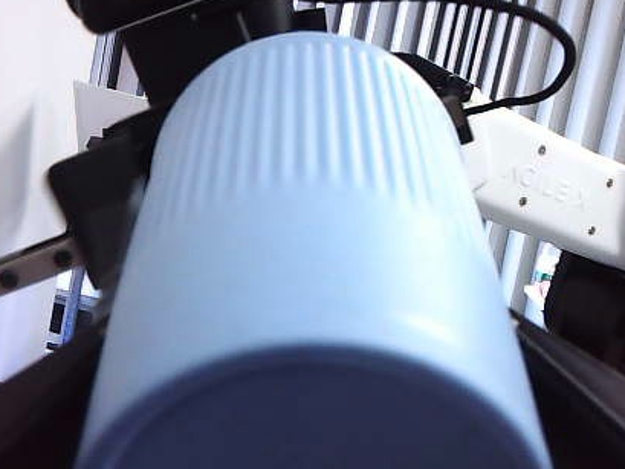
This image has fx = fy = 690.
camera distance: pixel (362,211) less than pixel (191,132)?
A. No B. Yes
B
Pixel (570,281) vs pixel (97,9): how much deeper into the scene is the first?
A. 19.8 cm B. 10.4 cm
A
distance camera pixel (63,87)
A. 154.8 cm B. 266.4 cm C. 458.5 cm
A
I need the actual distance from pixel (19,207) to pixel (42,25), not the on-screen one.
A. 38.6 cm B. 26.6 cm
A
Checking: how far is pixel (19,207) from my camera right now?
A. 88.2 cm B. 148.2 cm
B
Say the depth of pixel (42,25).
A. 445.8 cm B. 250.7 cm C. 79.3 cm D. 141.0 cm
D
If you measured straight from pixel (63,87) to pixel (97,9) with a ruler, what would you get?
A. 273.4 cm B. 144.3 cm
B
